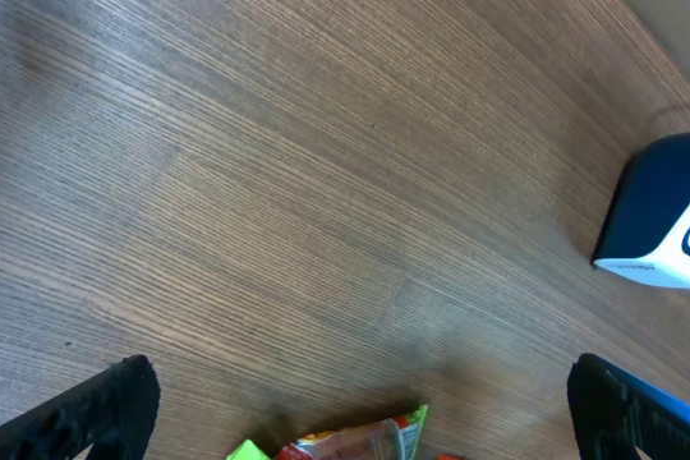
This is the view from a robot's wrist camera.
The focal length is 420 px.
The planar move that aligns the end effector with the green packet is 1.2 cm to the right and 17.0 cm down.
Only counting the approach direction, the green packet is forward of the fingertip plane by 11.2 cm.
